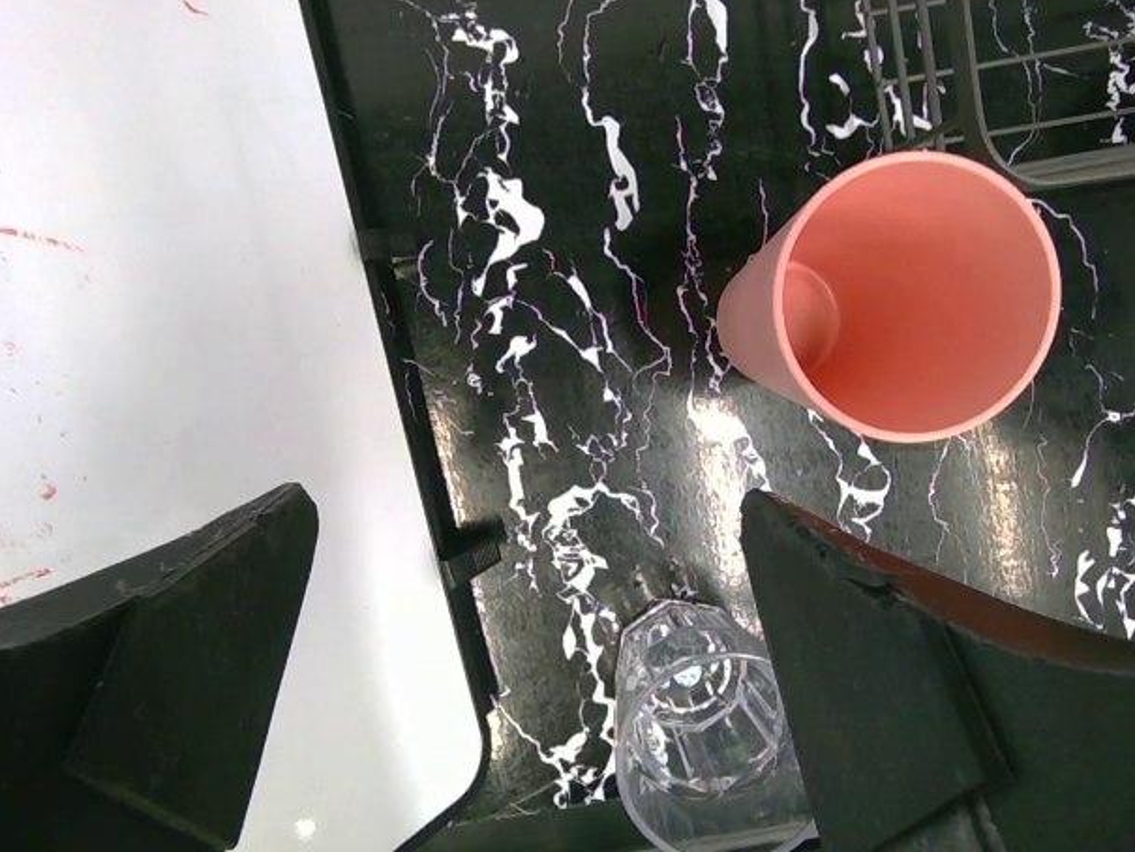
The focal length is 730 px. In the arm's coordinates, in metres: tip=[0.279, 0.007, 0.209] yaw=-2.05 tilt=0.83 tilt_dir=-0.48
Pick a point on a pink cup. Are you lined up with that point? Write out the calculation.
Pink cup: at (899, 308)
Spot straight below the gripper: (534, 434)
Error right in the picture ≈ 0.144 m
Error up in the picture ≈ 0.057 m
Picture right, in the arm's axes = (cos(yaw), sin(yaw)) = (cos(-2.05), sin(-2.05)) = (-0.461, -0.887)
Picture up, in the arm's axes = (-sin(yaw), cos(yaw)) = (0.887, -0.461)
Move = error right × picture right + error up × picture up = 0.144 × (-0.461, -0.887) + 0.057 × (0.887, -0.461) = (-0.016, -0.154) m
Target = tip + move = (0.279, 0.007) + (-0.016, -0.154) = (0.263, -0.147) m
Distance to move = √((-0.016)² + (-0.154)²) = 0.155 m
Lined up (within 0.02 m)? 0.155 ≥ 0.02, so no
